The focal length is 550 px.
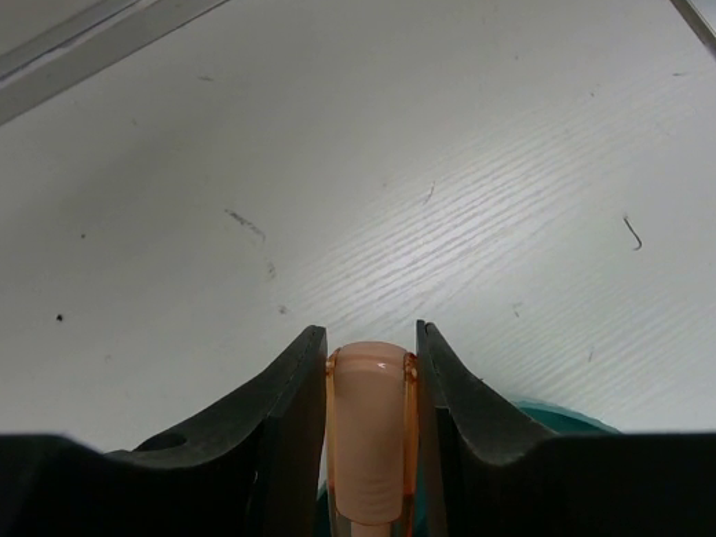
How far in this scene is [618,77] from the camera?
280 millimetres

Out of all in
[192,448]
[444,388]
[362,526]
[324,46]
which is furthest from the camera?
[324,46]

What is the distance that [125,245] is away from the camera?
0.292 metres

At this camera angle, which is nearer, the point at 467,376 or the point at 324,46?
the point at 467,376

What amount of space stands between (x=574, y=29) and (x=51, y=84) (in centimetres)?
29.2

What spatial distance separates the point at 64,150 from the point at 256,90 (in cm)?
11.0

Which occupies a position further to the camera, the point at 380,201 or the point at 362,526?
the point at 380,201

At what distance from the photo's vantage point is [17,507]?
0.032 m

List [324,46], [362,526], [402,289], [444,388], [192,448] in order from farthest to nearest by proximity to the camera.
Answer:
[324,46] → [402,289] → [362,526] → [444,388] → [192,448]

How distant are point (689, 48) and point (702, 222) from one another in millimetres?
96

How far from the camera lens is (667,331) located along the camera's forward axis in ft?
0.841

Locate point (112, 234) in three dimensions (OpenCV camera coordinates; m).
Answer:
(-0.129, -0.018, 0.294)

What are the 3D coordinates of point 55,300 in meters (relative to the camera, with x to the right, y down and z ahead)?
(-0.157, 0.017, 0.291)

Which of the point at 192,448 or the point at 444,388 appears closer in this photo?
the point at 192,448

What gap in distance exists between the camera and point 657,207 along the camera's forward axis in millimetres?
267

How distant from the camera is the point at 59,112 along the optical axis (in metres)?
0.308

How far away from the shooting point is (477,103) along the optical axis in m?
0.285

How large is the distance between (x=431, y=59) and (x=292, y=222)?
116 mm

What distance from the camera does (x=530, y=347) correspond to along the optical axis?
0.859 ft

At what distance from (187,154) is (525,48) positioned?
190 mm

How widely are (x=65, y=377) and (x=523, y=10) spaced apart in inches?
12.20

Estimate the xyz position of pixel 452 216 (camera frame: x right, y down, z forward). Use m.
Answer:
(0.048, -0.026, 0.276)

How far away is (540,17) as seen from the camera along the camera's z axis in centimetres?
29.0
